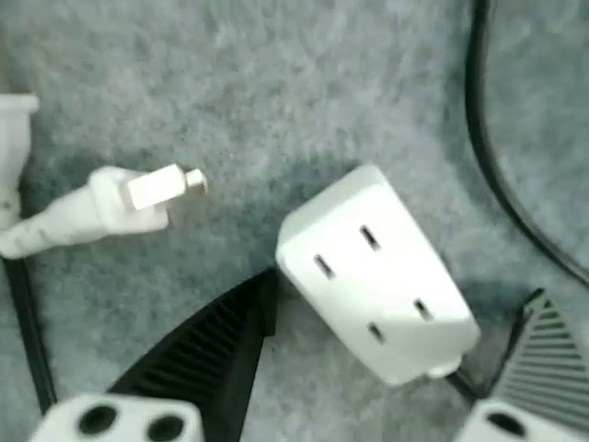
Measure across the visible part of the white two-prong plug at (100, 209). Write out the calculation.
Real size ≈ 1.5 cm
Edges: (93, 171), (106, 235)
Size in pixels = √((106 − 93)² + (235 − 171)²) = 65 px
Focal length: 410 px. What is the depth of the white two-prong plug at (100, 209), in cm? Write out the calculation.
Distance from the camera = focal length × real size / size in pixels = 410 × 1.5 / 65 = 9.5 cm
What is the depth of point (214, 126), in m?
0.098
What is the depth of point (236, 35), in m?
0.091
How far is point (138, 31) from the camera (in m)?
0.092
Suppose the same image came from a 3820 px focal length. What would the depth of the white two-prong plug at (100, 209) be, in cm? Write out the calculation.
Distance from the camera = focal length × real size / size in pixels = 3820 × 1.5 / 65 = 88.2 cm
